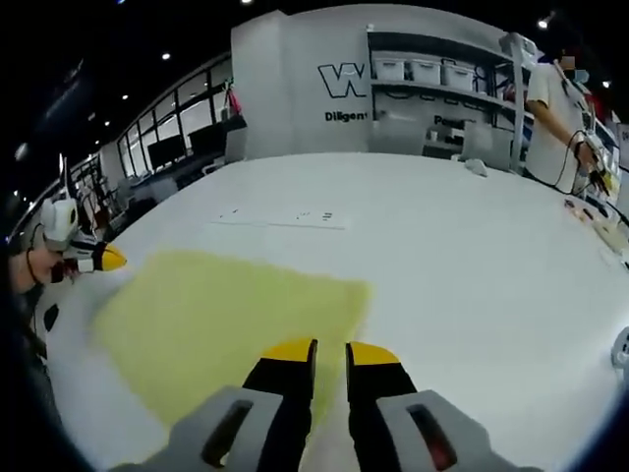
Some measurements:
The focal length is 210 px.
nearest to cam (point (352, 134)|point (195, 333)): Point (195, 333)
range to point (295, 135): 7.5 feet
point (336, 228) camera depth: 1.0 feet
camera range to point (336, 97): 6.4 feet
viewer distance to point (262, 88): 6.1 feet
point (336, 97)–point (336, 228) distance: 7.8 feet
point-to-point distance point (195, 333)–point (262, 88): 8.8 feet
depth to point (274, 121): 7.0 feet
